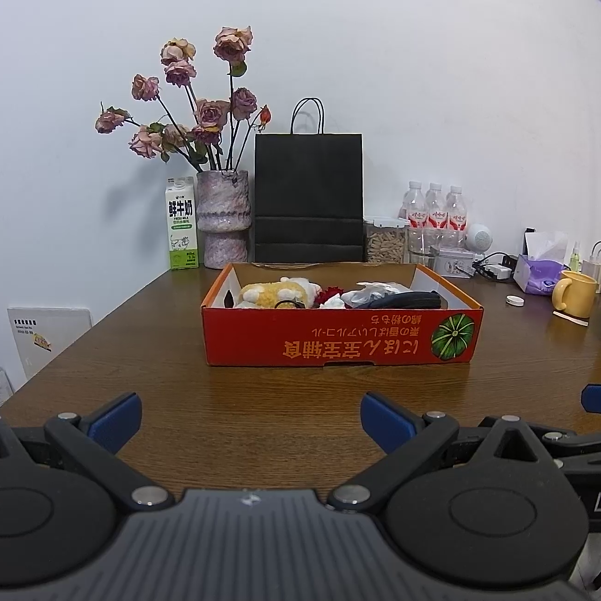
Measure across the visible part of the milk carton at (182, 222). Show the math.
Physical size ≈ 7.3 cm
Endpoints: (166, 224), (195, 222)
Size in pixels = √((195 − 166)² + (224 − 222)²) = 29 px
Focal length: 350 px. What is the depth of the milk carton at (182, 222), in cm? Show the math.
Distance = focal length × physical size ÷ size in pixels = 350 × 7.3 ÷ 29 = 88.1 cm
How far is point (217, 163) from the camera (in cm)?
75.0
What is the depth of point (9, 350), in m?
1.20
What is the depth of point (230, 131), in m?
0.76
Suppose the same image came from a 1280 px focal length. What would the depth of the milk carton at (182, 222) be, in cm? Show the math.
Distance = focal length × physical size ÷ size in pixels = 1280 × 7.3 ÷ 29 = 322.2 cm
